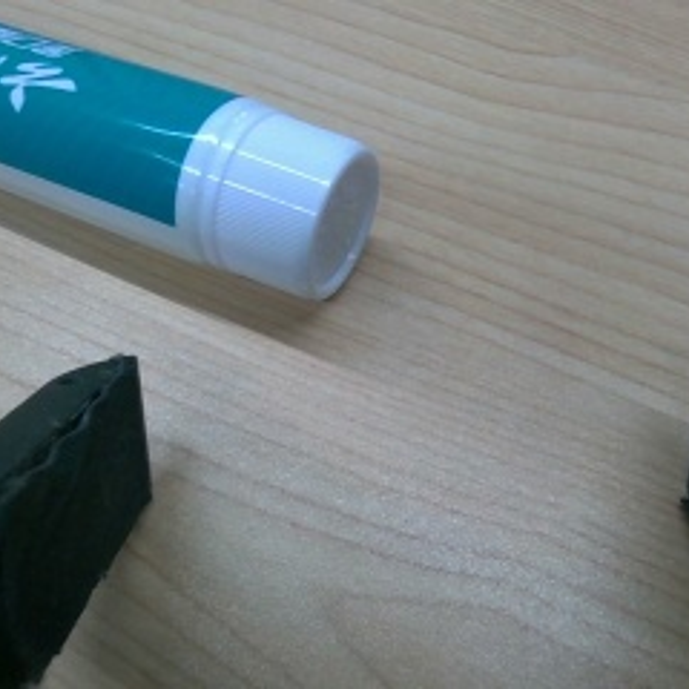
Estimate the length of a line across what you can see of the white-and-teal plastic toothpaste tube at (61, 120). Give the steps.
True span ≈ 2.8 cm
Opposite edges: (35, 199), (85, 50)
Apparent span = √((85 − 35)² + (199 − 50)²) = 157 px
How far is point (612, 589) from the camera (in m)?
0.09
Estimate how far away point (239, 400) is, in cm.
10.7
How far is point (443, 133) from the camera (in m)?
0.14
